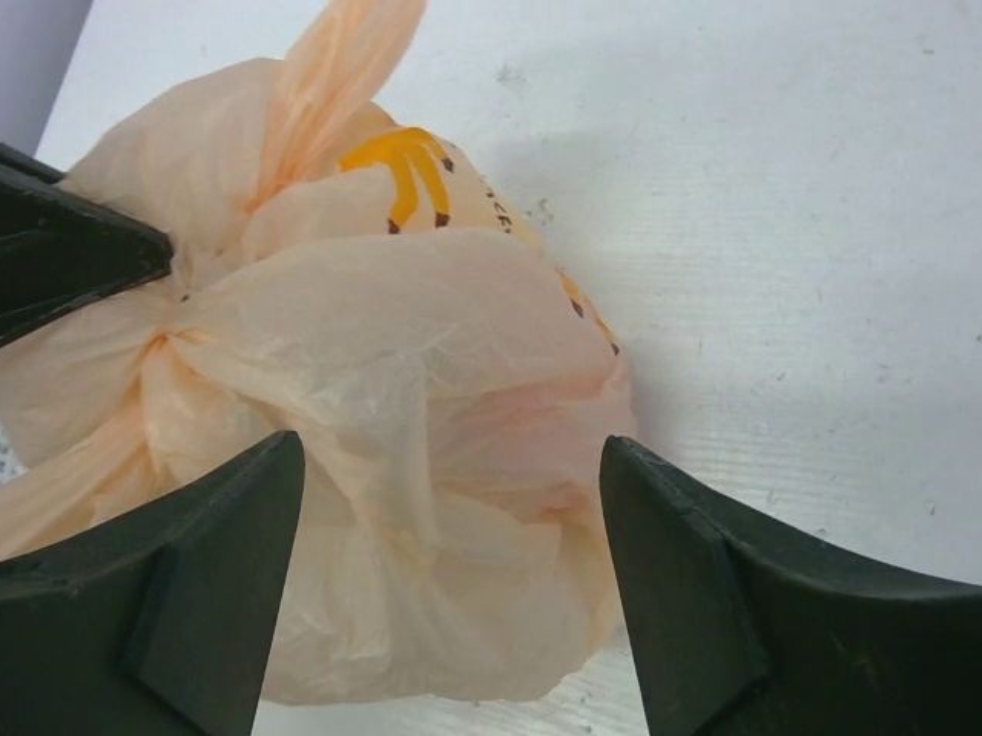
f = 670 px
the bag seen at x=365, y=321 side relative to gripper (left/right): left
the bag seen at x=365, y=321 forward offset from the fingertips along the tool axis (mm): 41
